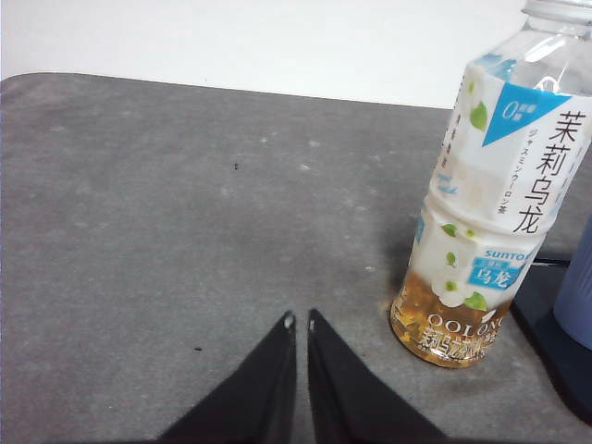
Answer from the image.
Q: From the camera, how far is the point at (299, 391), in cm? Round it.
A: 24
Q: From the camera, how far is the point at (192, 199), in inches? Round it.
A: 16
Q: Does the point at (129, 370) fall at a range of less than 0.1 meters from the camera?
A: no
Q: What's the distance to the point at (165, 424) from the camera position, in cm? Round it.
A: 22
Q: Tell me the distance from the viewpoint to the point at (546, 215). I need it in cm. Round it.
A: 21
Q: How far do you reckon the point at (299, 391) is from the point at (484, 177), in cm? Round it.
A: 15
